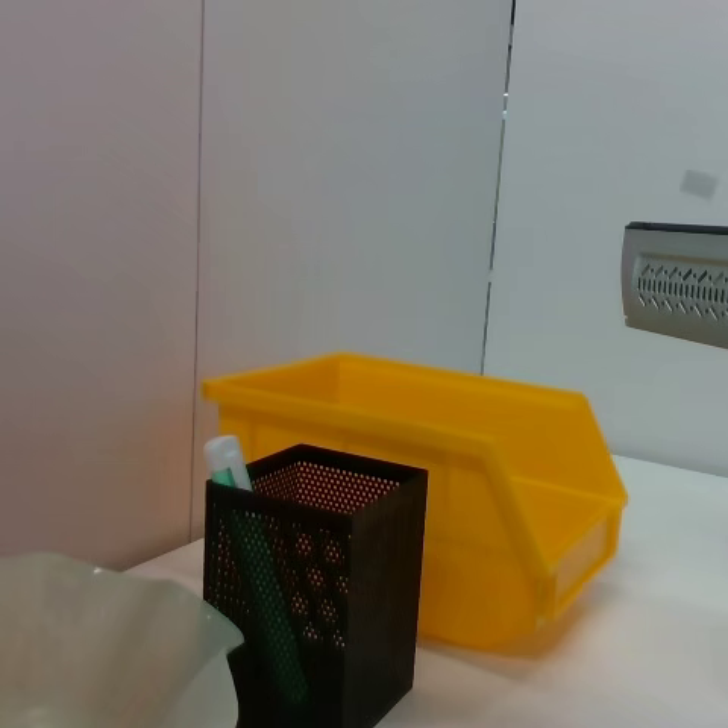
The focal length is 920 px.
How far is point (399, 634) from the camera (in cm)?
42.5
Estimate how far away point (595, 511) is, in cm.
55.6
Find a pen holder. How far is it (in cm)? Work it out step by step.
Pixel: (311, 599)
Edge pixels: (204, 583), (419, 591)
Apparent span = √((419 - 204)² + (591 - 583)²) = 215 px
True span ≈ 9.6 cm
Depth = focal length × true span / apparent span = 920 × 9.6 / 215 = 41.1 cm
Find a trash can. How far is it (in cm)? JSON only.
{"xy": [442, 486], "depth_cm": 46.9}
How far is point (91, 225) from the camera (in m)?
0.503
